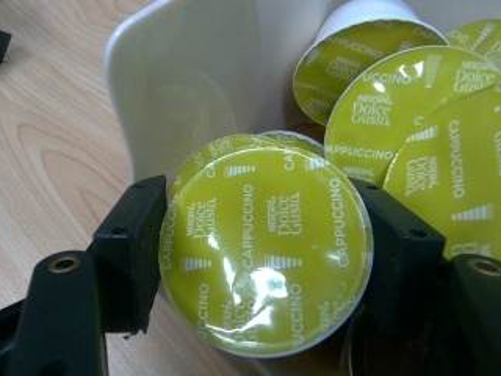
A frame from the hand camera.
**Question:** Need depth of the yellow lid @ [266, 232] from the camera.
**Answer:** 3.2 inches

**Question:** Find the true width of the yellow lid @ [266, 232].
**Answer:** 2.0 inches

